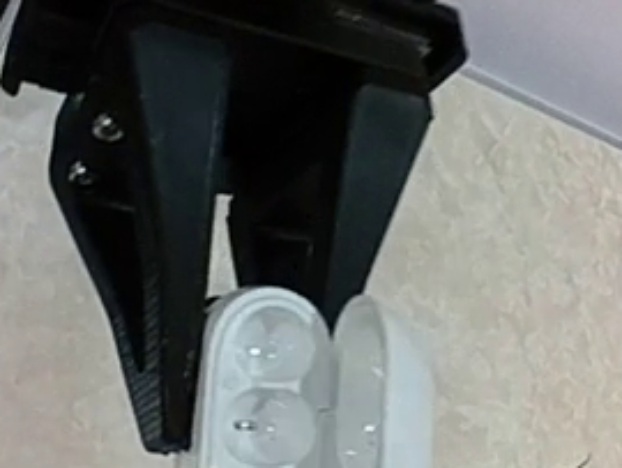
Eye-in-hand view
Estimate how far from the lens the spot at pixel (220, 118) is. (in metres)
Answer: roughly 0.143m
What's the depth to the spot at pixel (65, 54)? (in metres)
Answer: roughly 0.172m
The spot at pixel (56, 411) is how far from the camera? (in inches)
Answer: roughly 17.6in
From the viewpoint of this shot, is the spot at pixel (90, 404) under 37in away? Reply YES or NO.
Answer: YES
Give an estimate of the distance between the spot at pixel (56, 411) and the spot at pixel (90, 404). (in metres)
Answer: roughly 0.022m
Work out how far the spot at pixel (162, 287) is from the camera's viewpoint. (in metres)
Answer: roughly 0.138m
